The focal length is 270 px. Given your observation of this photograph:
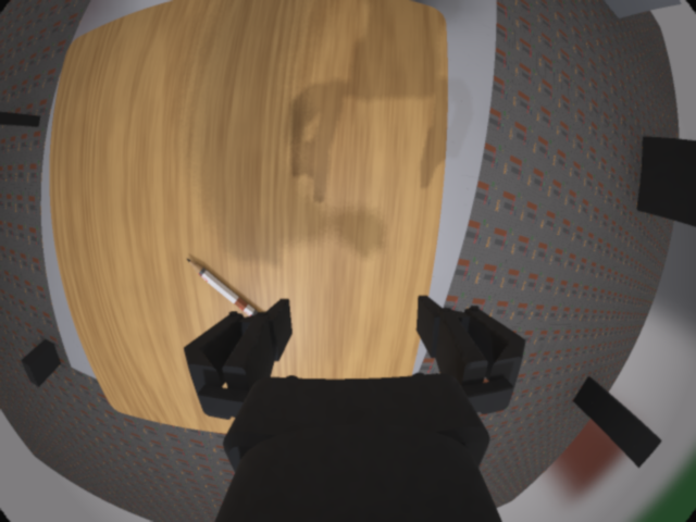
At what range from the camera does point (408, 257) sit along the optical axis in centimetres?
24.5

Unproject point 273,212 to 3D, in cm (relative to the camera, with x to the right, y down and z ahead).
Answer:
(-6.3, -4.1, 21.5)

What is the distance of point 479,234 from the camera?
1.049 m

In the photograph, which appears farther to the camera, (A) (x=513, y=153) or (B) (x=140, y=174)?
(A) (x=513, y=153)

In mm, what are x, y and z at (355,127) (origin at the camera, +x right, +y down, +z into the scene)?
(6, -112, 204)

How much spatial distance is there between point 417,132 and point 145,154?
249 mm

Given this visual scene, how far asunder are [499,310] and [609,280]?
1304 millimetres

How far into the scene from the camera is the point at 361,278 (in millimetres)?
244

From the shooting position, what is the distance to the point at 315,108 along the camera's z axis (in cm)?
19.4

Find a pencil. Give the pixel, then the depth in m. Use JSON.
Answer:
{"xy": [223, 289], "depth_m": 0.219}

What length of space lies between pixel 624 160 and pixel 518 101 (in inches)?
50.81

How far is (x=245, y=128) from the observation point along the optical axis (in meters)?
0.190

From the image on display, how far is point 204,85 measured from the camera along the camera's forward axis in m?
0.171

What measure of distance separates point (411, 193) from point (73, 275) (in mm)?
389

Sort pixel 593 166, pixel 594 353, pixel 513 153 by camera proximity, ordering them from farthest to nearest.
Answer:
1. pixel 594 353
2. pixel 593 166
3. pixel 513 153

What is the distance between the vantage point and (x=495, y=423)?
61.34 inches

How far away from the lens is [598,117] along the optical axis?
3.178 feet

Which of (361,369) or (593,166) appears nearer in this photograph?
(361,369)
